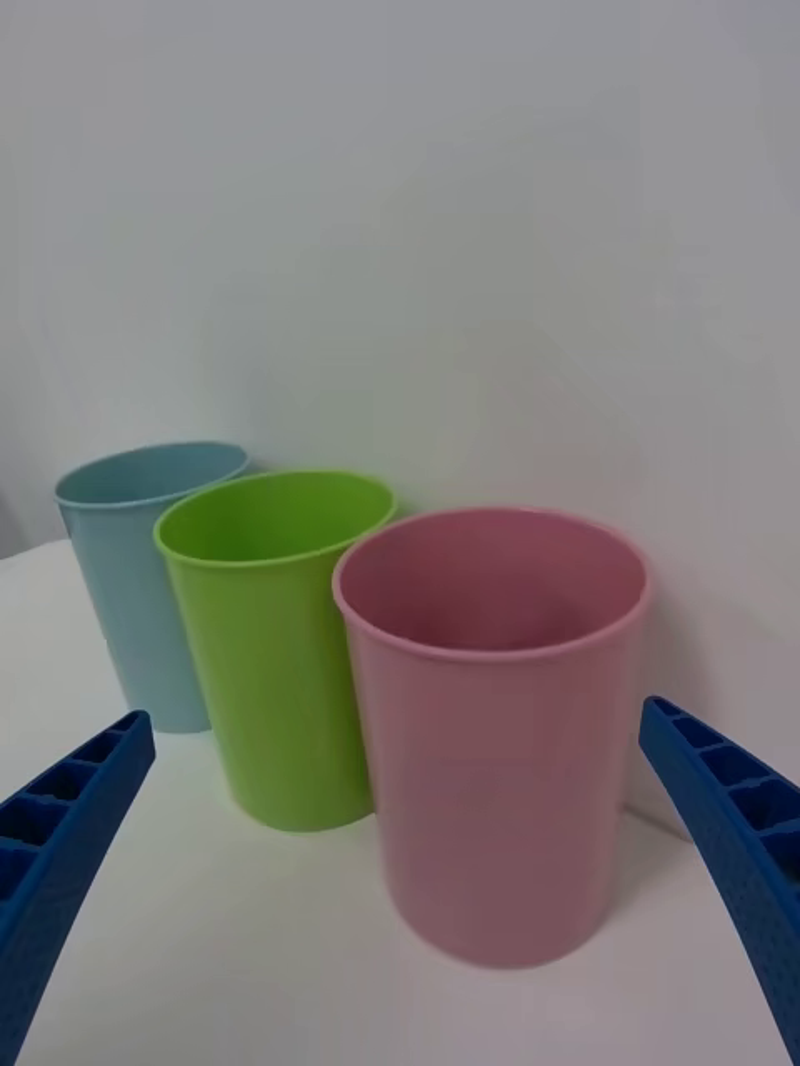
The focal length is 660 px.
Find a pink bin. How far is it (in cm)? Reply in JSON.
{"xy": [500, 733], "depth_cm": 29.6}
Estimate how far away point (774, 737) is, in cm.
37.6
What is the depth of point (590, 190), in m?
0.34
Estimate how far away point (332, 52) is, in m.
0.41
